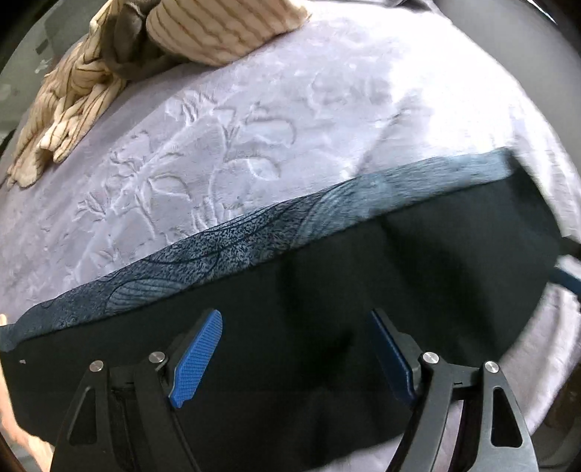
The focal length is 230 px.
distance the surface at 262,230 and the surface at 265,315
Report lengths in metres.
About 0.054 m
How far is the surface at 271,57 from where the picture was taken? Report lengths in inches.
About 8.4 in
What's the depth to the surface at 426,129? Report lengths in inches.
About 6.9 in
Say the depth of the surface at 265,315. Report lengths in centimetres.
About 12.9 cm
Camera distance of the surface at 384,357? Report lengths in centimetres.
About 8.3 cm
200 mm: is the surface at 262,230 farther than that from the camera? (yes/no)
No
